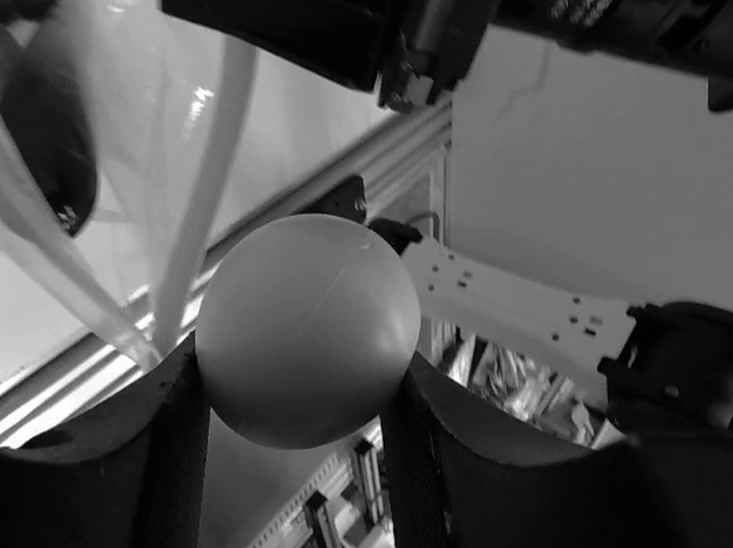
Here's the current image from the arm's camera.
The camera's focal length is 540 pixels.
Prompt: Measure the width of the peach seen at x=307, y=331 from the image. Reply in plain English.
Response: I'd estimate 52 mm.

